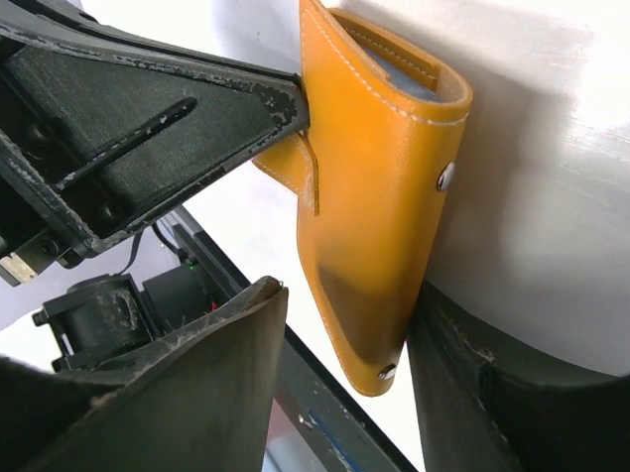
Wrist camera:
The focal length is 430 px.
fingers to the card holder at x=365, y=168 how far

6.0 cm

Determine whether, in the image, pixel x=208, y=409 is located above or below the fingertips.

below

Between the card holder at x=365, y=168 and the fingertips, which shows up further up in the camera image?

the card holder at x=365, y=168

